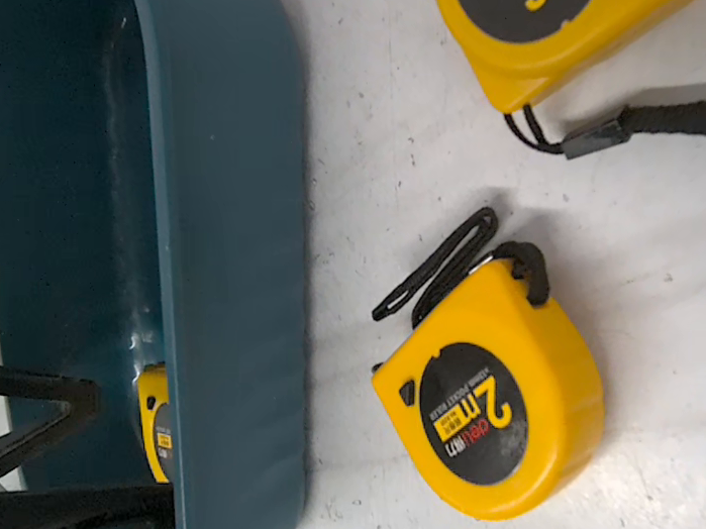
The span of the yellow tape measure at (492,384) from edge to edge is 5.8cm.
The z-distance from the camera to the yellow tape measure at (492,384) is 17.2cm.
